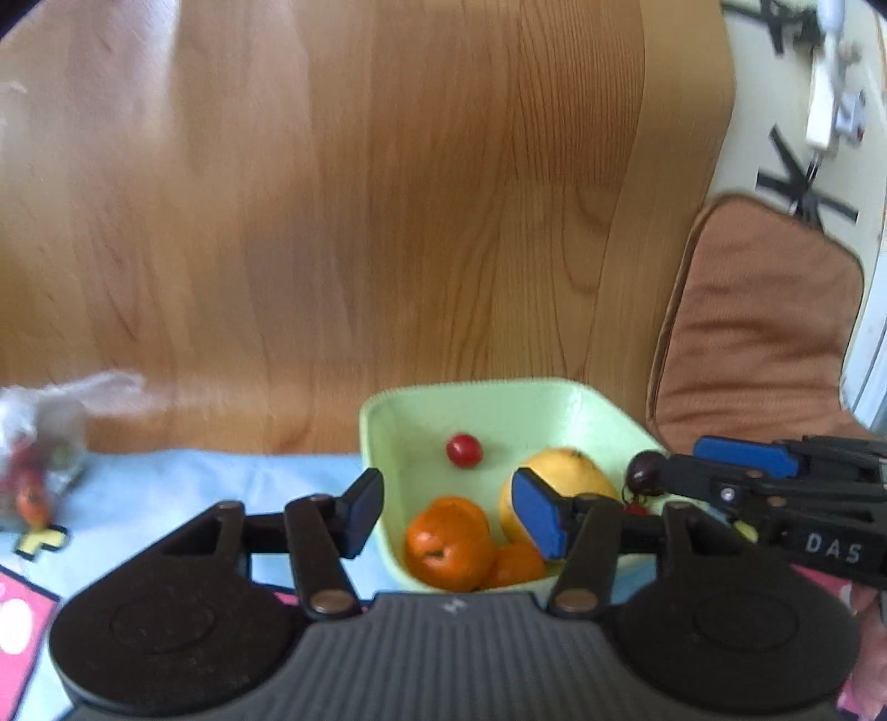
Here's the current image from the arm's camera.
Which of the small red tomato seen at (464,450) or the orange seen at (449,541) could the wrist camera touch with a shorter straight move?

the orange

Compared with the orange seen at (449,541), does the small red tomato seen at (464,450) need the focus ring turned more toward infinity?

yes

